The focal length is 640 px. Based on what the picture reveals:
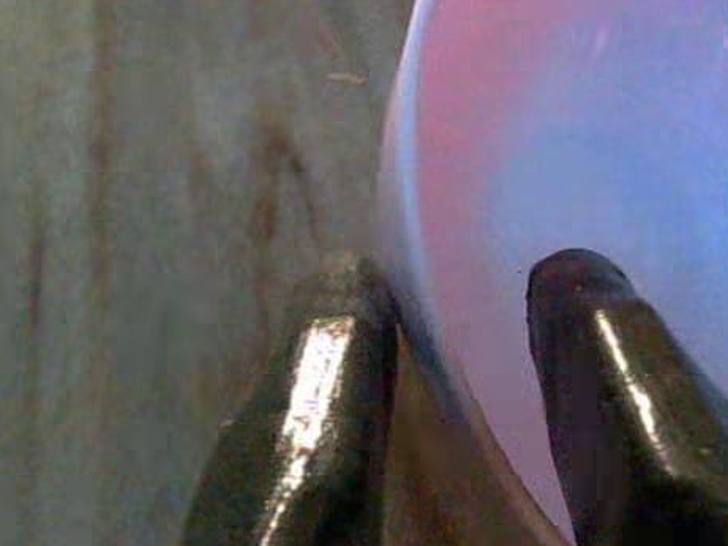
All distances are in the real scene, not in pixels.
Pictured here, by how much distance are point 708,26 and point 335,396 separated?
0.14 metres

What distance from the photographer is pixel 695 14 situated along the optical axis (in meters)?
0.15

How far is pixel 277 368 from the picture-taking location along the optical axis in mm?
71

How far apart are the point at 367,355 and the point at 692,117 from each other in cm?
12.9

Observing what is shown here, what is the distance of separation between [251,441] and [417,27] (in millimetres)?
63

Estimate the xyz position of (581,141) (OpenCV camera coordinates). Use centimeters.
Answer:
(5.2, -3.1, 14.6)

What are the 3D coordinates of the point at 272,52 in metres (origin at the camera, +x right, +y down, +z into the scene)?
(-0.023, -0.056, 0.163)

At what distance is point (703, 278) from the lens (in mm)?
153

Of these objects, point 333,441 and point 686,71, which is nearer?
point 333,441

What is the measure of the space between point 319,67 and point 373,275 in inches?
3.79

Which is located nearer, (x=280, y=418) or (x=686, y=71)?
(x=280, y=418)

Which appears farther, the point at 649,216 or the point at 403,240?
the point at 649,216

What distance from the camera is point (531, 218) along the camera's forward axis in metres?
0.14

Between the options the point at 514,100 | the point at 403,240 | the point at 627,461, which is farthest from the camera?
the point at 514,100

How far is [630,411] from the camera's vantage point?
2.48 inches

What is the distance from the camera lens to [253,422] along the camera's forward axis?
2.59 inches

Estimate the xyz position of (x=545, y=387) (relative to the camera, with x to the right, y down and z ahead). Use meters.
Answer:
(0.024, 0.015, 0.084)

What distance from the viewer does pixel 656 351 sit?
68mm

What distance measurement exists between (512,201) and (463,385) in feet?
0.21

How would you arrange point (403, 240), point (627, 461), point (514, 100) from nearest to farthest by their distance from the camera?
point (627, 461)
point (403, 240)
point (514, 100)

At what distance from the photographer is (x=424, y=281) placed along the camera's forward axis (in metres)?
0.09

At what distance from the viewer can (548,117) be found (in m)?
0.14

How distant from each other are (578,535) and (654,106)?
117 mm
